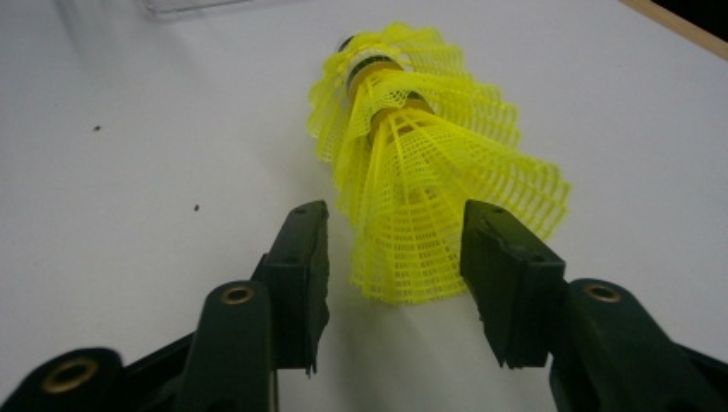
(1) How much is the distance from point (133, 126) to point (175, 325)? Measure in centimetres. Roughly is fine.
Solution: 9 cm
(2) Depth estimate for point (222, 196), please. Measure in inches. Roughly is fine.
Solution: 6 in
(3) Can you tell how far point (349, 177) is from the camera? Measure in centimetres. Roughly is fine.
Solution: 14 cm
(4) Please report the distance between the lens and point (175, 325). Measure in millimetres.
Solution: 115 mm
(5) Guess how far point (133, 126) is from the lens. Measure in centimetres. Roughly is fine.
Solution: 16 cm
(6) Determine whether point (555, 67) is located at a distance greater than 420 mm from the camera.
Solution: Nope
